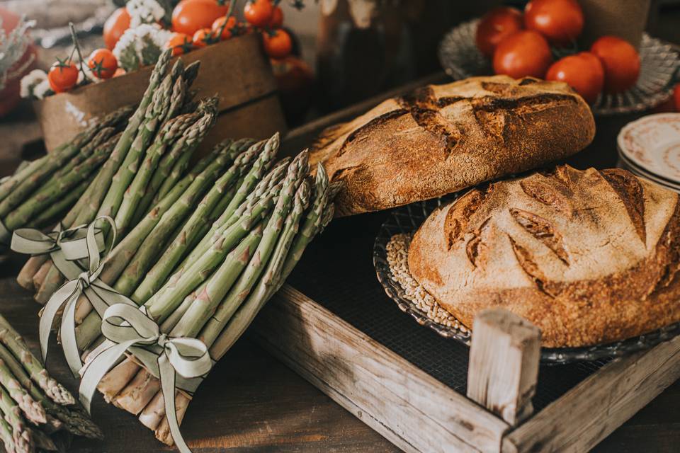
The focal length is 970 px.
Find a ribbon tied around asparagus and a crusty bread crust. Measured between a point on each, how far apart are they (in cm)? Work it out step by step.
Ribbon tied around asparagus: at (76, 291), depth ≈ 78.2 cm
Crusty bread crust: at (450, 139), depth ≈ 79.9 cm
Offset across the image ≈ 32.8 cm
Depth offset = 79.9 − 78.2 = 1.7 cm
Total distance = √(offset across the image² + depth offset²) = √(32.8² + 1.7²) = 32.8 cm
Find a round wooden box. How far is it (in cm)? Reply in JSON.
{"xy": [214, 78], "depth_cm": 95.6}
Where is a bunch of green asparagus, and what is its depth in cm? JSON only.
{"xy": [212, 266], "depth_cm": 76.7}
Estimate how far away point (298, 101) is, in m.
1.179
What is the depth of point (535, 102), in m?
0.839
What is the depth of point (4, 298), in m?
0.916
